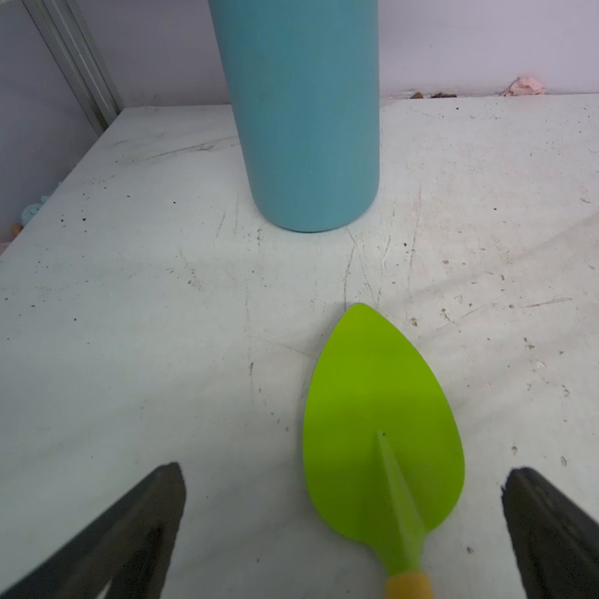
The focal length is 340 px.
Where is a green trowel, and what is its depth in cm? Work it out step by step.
Pixel: (376, 405)
Endpoints: (303, 451), (462, 451)
Span in pixels = 462 - 303 = 159 px
Real span ≈ 7.1 cm
Distance = focal length · real span / span in pixels = 340 · 7.1 / 159 = 15.2 cm
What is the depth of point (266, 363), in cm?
18.1
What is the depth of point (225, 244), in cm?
23.7
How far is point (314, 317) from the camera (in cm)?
19.8
